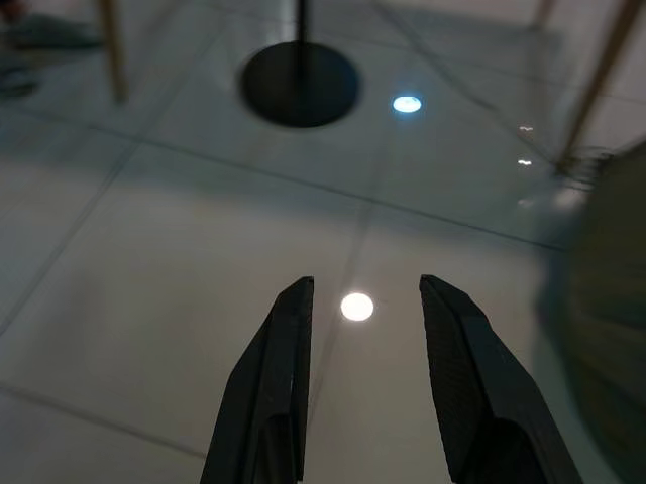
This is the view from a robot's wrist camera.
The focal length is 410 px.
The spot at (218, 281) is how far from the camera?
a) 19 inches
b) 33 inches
b

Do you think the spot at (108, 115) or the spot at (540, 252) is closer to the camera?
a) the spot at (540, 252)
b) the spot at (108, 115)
a

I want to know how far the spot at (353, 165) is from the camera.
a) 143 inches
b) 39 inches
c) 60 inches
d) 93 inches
b

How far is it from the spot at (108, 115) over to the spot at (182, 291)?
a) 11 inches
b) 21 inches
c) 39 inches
b

